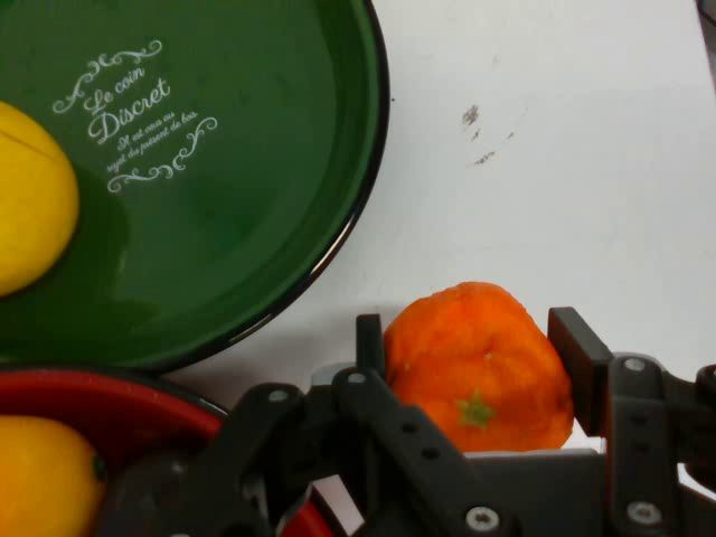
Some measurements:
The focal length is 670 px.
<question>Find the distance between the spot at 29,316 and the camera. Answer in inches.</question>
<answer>10.6 inches.</answer>
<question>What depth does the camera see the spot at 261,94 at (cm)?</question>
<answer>29.1 centimetres.</answer>
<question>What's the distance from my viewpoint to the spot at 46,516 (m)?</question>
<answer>0.211 metres.</answer>
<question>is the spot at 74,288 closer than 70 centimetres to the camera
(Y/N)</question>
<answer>Y.</answer>
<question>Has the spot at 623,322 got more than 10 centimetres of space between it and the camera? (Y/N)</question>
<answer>Y.</answer>
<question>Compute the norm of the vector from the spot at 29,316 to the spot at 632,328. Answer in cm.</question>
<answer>23.9 centimetres.</answer>
